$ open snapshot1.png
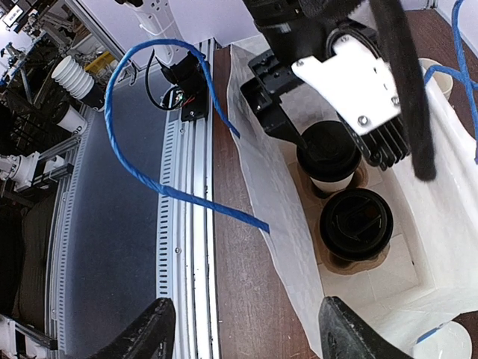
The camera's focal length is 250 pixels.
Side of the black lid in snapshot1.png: right.
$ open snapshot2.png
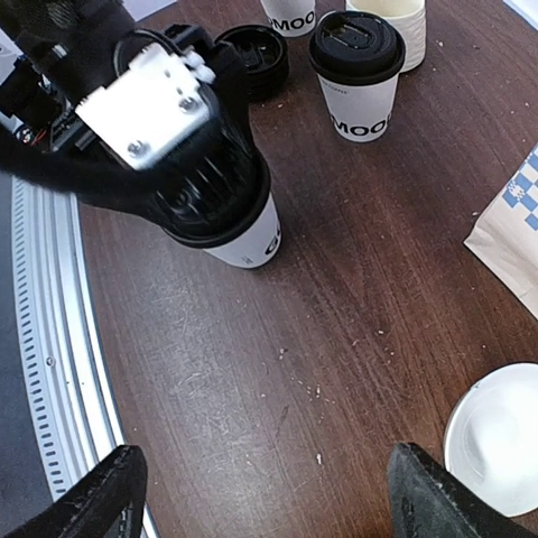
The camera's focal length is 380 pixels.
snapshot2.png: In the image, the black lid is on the right.
